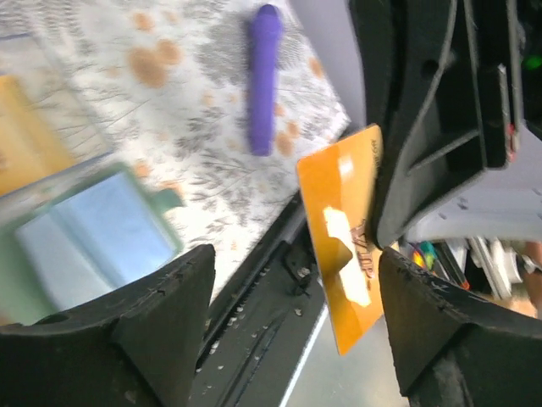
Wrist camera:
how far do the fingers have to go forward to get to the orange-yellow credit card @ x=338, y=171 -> Close to 2.1 cm.
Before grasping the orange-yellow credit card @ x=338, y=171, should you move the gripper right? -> Yes
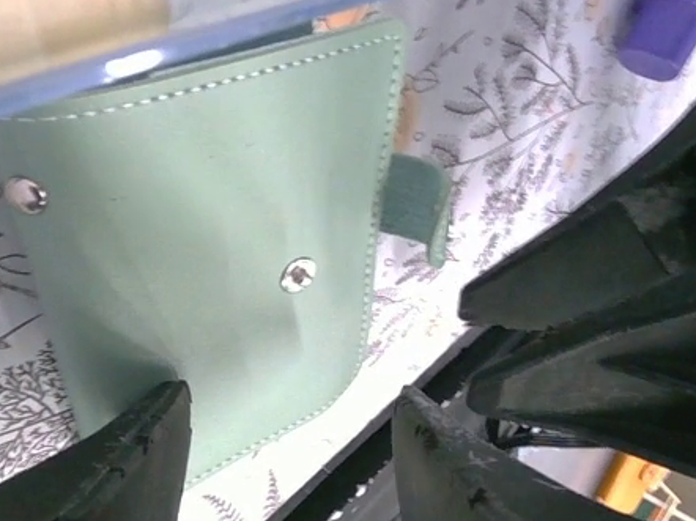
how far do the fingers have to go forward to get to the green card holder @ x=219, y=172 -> Close to 2.0 cm.
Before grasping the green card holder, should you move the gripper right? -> No
